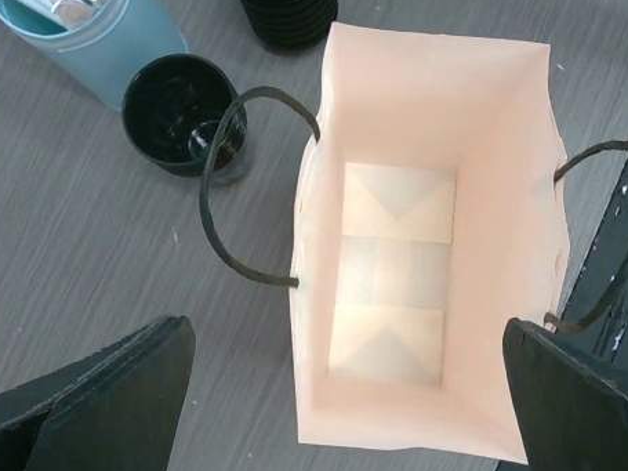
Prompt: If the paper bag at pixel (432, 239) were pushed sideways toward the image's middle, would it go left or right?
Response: left

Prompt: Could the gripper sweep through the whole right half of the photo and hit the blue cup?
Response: no

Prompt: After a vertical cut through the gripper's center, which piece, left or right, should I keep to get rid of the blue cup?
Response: right

